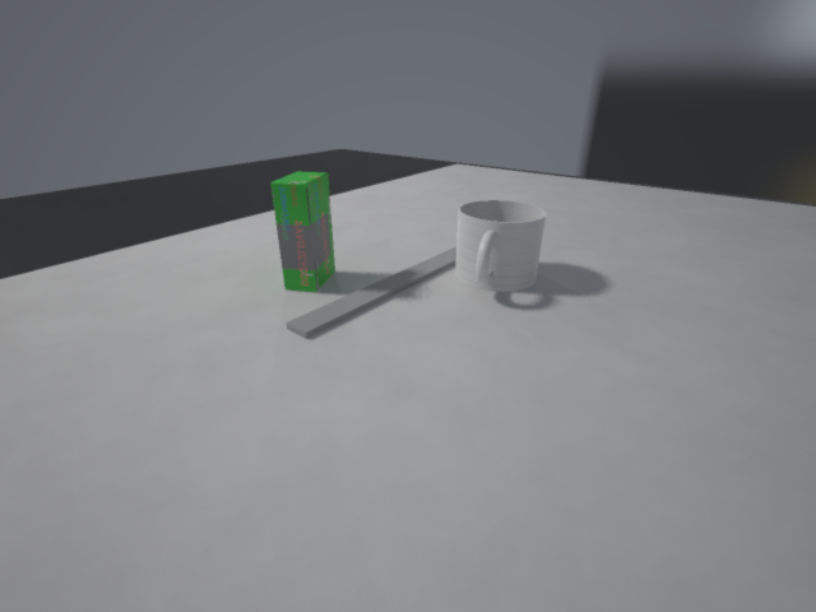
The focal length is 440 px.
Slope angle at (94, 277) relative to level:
0°
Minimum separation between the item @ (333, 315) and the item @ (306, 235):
32 millimetres
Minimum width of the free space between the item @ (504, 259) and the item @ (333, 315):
6 millimetres
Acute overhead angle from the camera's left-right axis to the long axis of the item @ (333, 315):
50°
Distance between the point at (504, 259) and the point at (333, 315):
150 millimetres
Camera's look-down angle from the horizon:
27°
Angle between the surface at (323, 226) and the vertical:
0°
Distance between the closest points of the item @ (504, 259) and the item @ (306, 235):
114 millimetres
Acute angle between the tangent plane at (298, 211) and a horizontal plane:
90°
